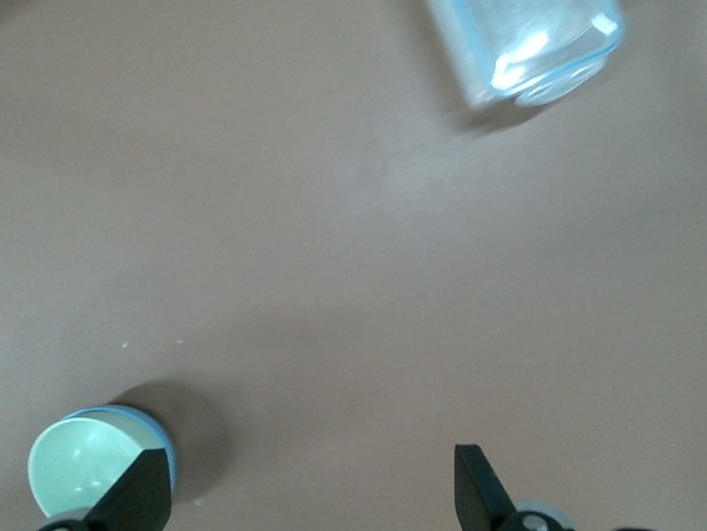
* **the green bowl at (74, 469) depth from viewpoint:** 0.45 m
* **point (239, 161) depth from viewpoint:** 0.49 m
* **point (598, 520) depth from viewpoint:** 0.52 m
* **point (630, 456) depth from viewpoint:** 0.52 m
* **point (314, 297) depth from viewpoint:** 0.50 m
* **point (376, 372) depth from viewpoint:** 0.50 m
